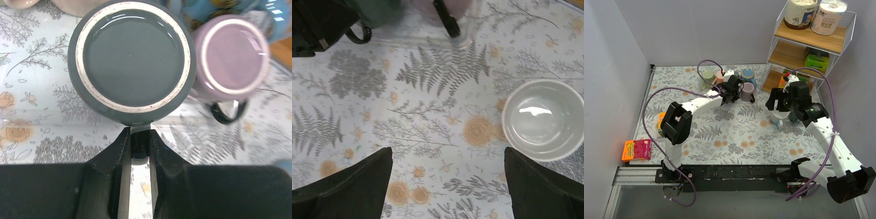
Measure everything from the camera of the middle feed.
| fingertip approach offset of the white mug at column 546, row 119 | 13.0 cm |
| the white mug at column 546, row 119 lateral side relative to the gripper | right |
